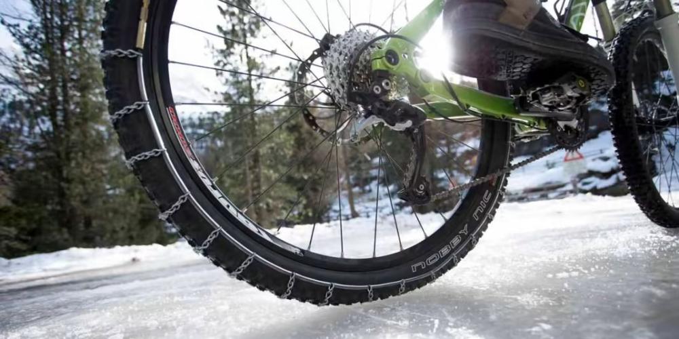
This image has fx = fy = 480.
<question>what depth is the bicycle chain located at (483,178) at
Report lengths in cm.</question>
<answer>Approximately 77.2 centimeters</answer>
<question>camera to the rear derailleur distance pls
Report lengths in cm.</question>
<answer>Approximately 68.3 centimeters</answer>
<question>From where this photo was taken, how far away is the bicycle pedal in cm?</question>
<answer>Approximately 73.8 centimeters</answer>
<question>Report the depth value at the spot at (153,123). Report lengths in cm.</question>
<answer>Approximately 58.7 centimeters</answer>
